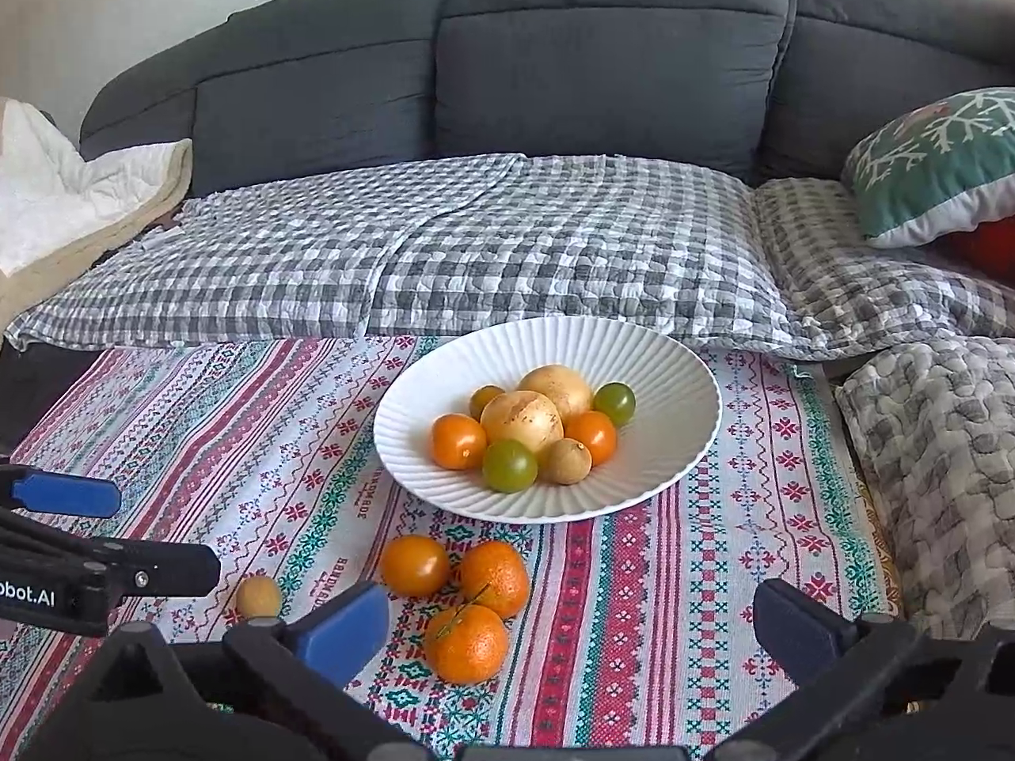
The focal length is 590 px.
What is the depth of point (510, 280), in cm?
48.7
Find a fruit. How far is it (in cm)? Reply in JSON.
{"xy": [471, 653], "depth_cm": 24.1}
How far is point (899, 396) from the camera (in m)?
0.35
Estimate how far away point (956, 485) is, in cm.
27.4
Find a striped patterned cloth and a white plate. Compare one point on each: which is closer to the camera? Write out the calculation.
Striped patterned cloth: at (242, 449), depth ≈ 39.4 cm
White plate: at (674, 428), depth ≈ 34.9 cm
Compare the depths: 34.9 < 39.4
Closer to the camera: white plate
